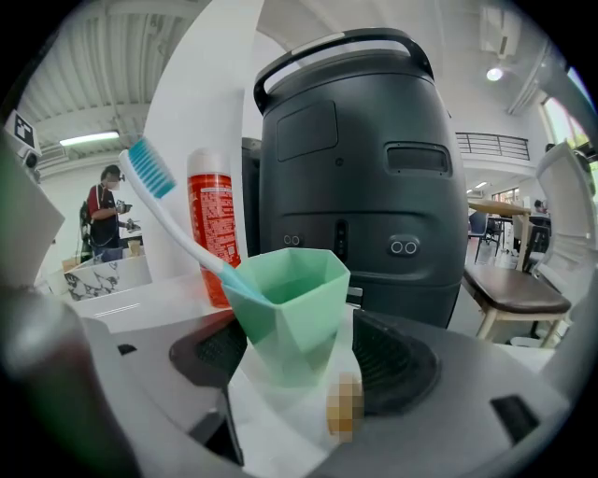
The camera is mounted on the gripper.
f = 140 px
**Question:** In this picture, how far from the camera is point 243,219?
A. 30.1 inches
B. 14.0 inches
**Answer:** B

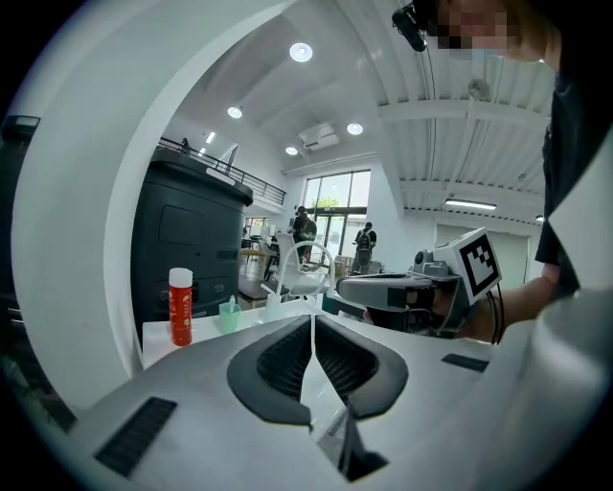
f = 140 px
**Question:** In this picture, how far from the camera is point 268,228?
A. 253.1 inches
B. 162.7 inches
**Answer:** A

